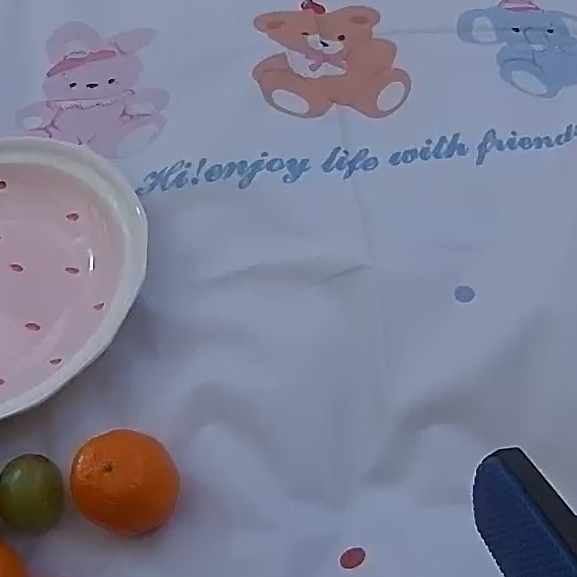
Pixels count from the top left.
foreground pick, the sheet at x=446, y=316 vs the green tomato = The green tomato
estimated width of the mandarin = 44 mm
the mandarin depth (from camera) = 225 mm
distance between the green tomato at x=31, y=493 and the sheet = 202 mm
